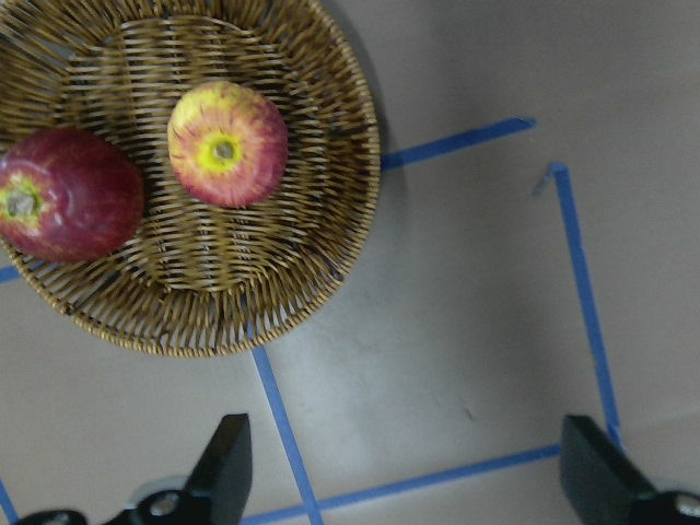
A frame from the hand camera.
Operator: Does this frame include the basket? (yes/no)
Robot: Yes
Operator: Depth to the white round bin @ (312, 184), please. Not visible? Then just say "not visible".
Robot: not visible
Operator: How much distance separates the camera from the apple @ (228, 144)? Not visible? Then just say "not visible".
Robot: 29.4 centimetres
